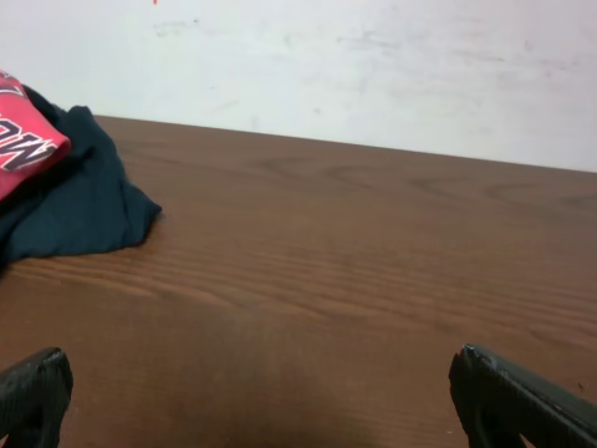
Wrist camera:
Which is nearest the camera out of the surface at (x=425, y=387) and the surface at (x=393, y=163)? Reply in plain English. -> Between the surface at (x=425, y=387) and the surface at (x=393, y=163), the one more in the foreground is the surface at (x=425, y=387).
Which one is less deep in the scene, the surface at (x=251, y=422) or the surface at (x=377, y=339)? Reply in plain English. -> Between the surface at (x=251, y=422) and the surface at (x=377, y=339), the lens is nearest to the surface at (x=251, y=422).
how about the surface at (x=391, y=371), is it farther than 200 millimetres from the camera
(yes/no) -> yes
How far is the surface at (x=251, y=422) to the surface at (x=425, y=387)? No need to be exact. Reply in plain English. -> The distance of the surface at (x=251, y=422) from the surface at (x=425, y=387) is about 123 millimetres.
